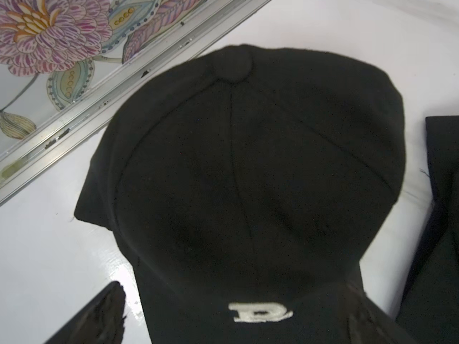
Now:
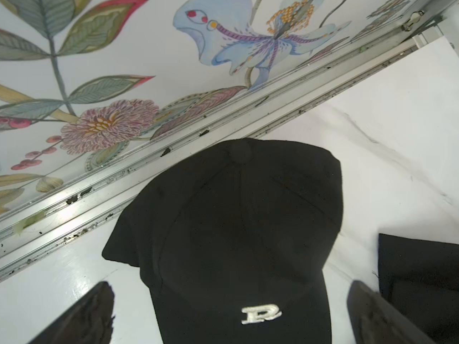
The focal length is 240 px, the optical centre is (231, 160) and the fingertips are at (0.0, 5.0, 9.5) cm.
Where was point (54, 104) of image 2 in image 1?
out of view
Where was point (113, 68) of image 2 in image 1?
out of view
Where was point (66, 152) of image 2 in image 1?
[8, 69]
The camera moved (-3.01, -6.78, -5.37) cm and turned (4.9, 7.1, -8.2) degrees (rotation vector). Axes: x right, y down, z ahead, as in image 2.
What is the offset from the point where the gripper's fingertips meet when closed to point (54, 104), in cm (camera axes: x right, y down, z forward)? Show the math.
Match in image 1: out of view, so can't triangulate
Depth by eye ≈ 15.9 cm
Right of the camera ≈ -11.8 cm
Down from the camera ≈ -3.5 cm
From the fingertips = (right, down, depth) - fingertips = (-11.8, -3.5, 15.9) - (0.0, 5.0, 9.5) = (-11.8, -8.5, 6.4) cm
Is that point where the fingertips would close? no
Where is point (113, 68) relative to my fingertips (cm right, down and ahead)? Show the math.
Match in image 1: out of view, so can't triangulate
Depth by eye ≈ 15.8 cm
Right of the camera ≈ -7.8 cm
Down from the camera ≈ -5.6 cm
From the fingertips = (right, down, depth) - fingertips = (-7.8, -5.6, 15.8) - (0.0, 5.0, 9.5) = (-7.8, -10.6, 6.3) cm
Is that point where the fingertips would close? no
